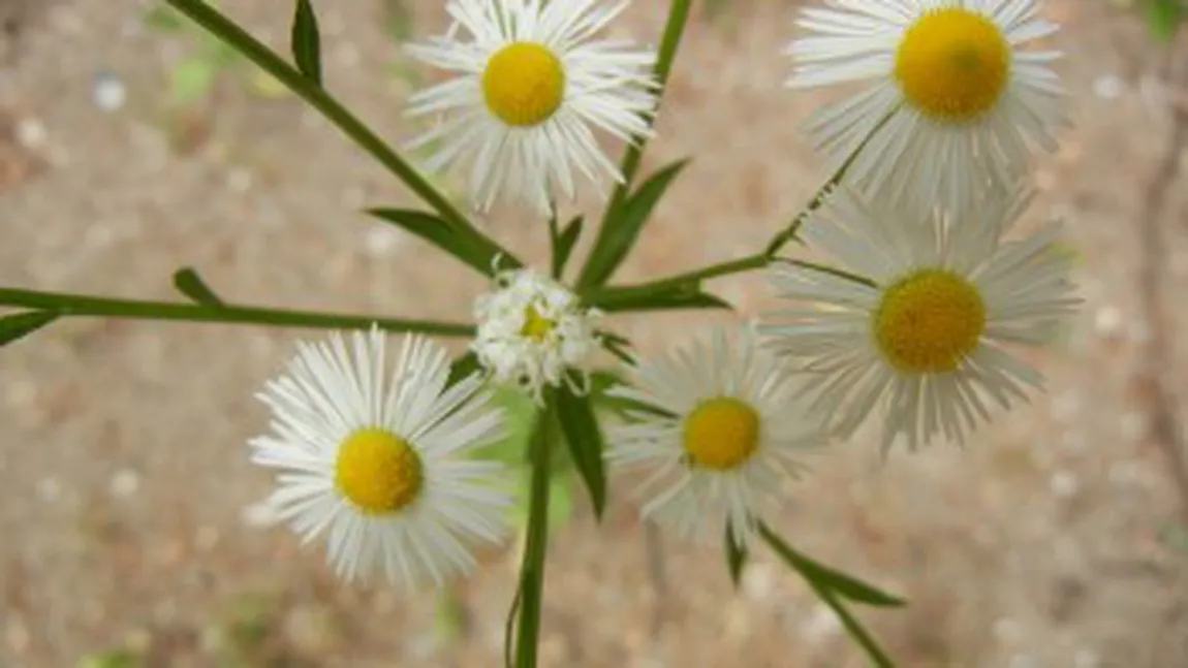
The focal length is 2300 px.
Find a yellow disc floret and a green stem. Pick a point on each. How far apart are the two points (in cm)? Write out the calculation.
Yellow disc floret: pixel (952, 64), depth: about 12.9 cm
Green stem: pixel (687, 277), depth: about 14.1 cm
Offset across the image: about 1.9 cm
Depth offset = 14.1 - 12.9 = 1.2 cm
Total distance = sqrt(offset across the image^2 + depth offset^2) = sqrt(1.9^2 + 1.2^2) = 2.2 cm
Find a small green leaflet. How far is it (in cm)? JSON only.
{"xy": [584, 444], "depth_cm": 14.4}
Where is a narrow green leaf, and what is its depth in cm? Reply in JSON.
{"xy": [830, 575], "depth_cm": 15.6}
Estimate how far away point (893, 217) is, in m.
0.13
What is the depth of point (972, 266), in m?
0.13
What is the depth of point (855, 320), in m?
0.14
